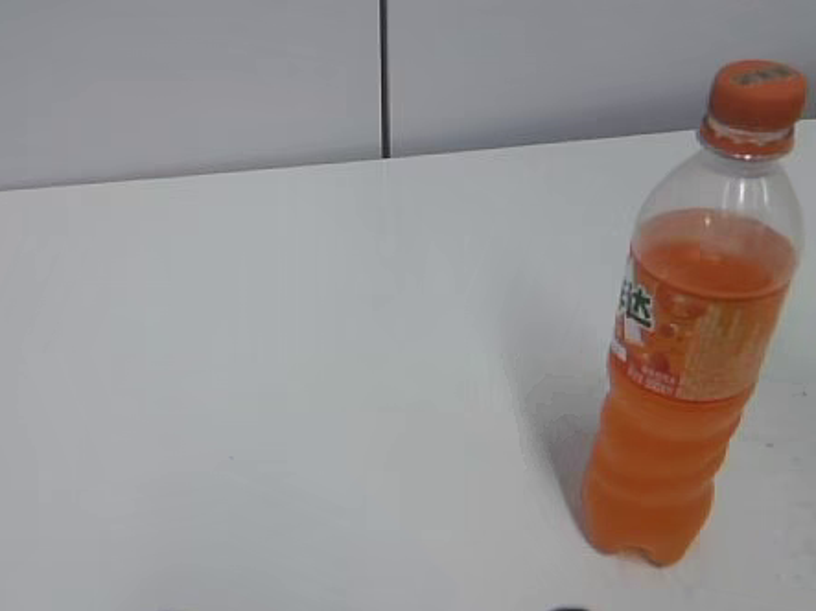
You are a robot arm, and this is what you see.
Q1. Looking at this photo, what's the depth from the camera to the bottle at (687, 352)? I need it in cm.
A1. Around 34.8 centimetres.

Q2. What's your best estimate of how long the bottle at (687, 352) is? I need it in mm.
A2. Around 222 millimetres.

